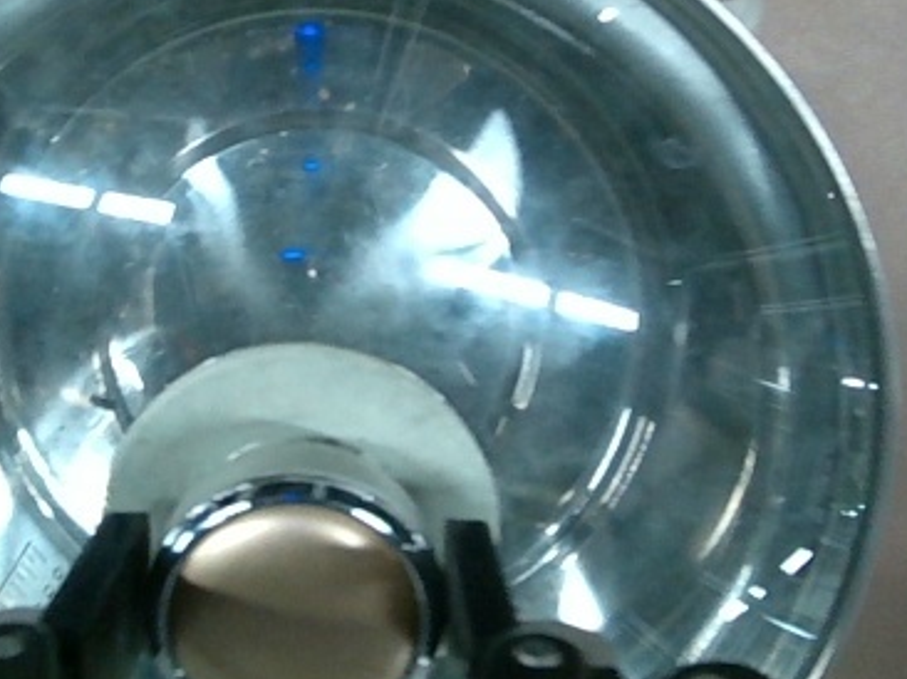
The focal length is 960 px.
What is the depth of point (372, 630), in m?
0.135
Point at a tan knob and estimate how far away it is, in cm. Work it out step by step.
Location: (296, 605)
Endpoints: (159, 620), (429, 620)
Apparent size = 429 - 159 = 270 px
Real size ≈ 3.8 cm
Depth = focal length × real size / apparent size = 960 × 3.8 / 270 = 13.5 cm
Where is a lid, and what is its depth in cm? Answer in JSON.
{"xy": [296, 154], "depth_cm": 23.7}
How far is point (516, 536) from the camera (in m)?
0.243
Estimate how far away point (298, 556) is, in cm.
13.4
